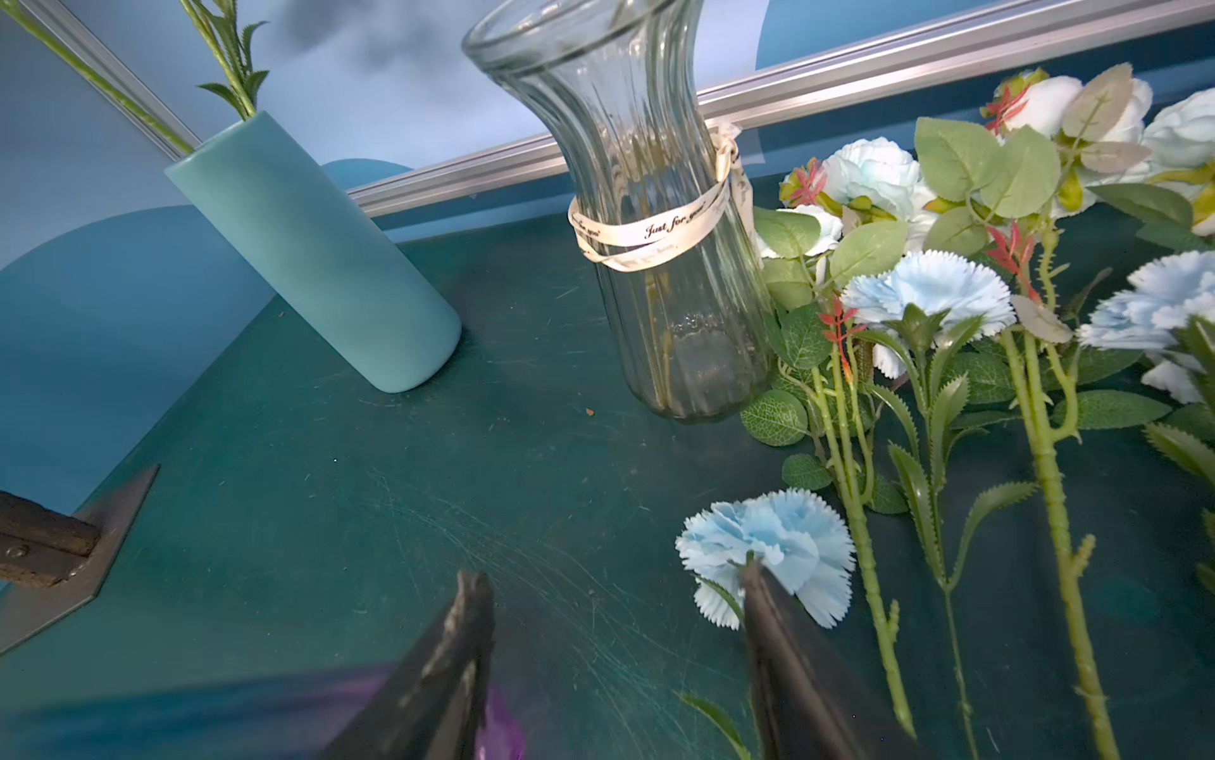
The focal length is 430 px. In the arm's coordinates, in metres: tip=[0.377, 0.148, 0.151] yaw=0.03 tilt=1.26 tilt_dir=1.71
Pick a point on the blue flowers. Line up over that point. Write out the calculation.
Blue flowers: at (770, 539)
Spot straight below the gripper: (714, 708)
Error right in the picture ≈ 0.039 m
Error up in the picture ≈ 0.045 m
Picture right, in the arm's axes = (cos(yaw), sin(yaw)) = (cos(0.03), sin(0.03)) = (1.000, 0.030)
Picture up, in the arm's axes = (-sin(yaw), cos(yaw)) = (-0.030, 1.000)
Move = error right * picture right + error up * picture up = 0.039 * (1.000, 0.030) + 0.045 * (-0.030, 1.000) = (0.038, 0.046) m
New position = tip + move = (0.377, 0.148) + (0.038, 0.046) = (0.415, 0.194) m
Length of the move = sqrt(0.038^2 + 0.046^2) = 0.060 m
Lined up to begin with (within 0.02 m)? 0.060 >= 0.02, so no
